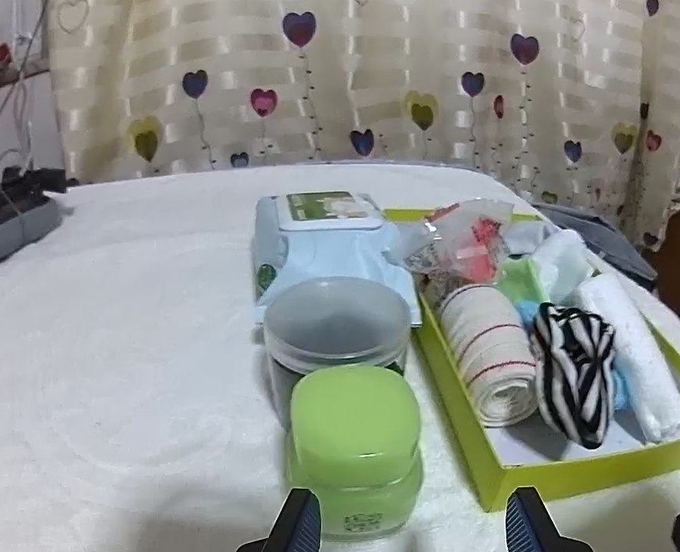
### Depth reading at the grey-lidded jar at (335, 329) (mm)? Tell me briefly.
Approximately 213 mm.

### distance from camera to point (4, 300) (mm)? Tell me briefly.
Maybe 353 mm.

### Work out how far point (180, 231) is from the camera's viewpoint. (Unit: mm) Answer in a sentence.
It's roughly 452 mm from the lens.

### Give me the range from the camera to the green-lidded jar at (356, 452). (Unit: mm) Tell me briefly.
151 mm from the camera.

